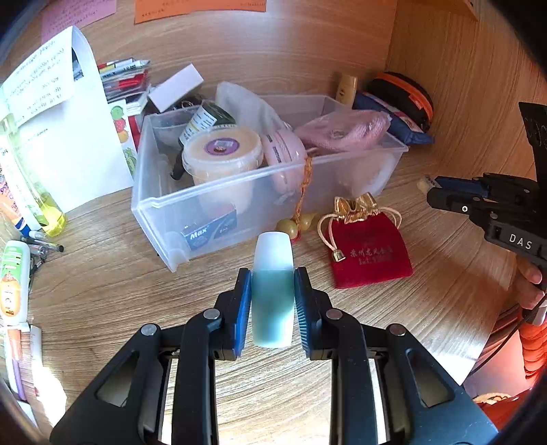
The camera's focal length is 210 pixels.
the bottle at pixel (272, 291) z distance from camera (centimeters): 10.8
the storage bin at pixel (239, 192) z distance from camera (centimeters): 13.3
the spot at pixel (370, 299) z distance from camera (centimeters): 15.4
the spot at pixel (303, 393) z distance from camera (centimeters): 10.6
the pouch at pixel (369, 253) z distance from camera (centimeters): 17.1
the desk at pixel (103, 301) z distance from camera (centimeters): 12.9
